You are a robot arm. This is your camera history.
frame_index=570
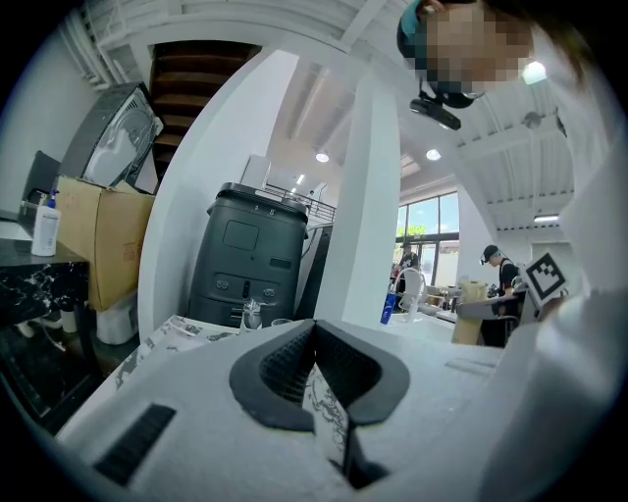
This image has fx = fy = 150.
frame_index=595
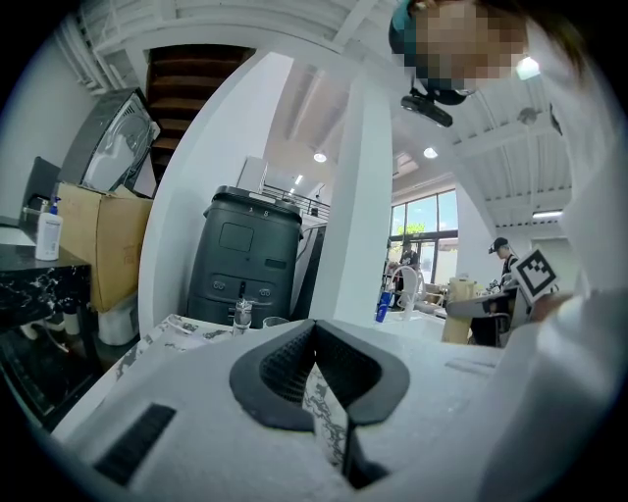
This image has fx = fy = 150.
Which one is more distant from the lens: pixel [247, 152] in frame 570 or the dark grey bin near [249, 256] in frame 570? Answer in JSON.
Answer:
{"estimate": "pixel [247, 152] in frame 570"}
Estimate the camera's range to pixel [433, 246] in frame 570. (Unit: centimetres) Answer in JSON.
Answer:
{"estimate_cm": 487}
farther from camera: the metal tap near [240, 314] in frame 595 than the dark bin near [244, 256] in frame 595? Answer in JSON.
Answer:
{"estimate": false}
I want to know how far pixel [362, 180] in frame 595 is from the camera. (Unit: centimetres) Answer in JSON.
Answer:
{"estimate_cm": 58}
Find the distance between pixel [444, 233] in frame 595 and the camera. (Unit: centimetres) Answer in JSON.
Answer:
{"estimate_cm": 445}
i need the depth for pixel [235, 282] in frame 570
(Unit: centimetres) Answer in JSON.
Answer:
{"estimate_cm": 65}
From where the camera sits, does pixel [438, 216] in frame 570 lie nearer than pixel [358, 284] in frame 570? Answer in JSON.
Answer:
{"estimate": false}
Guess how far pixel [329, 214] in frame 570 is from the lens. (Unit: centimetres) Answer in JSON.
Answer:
{"estimate_cm": 679}
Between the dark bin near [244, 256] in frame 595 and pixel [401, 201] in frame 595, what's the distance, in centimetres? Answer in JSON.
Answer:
{"estimate_cm": 754}
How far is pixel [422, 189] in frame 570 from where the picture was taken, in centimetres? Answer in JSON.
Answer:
{"estimate_cm": 533}
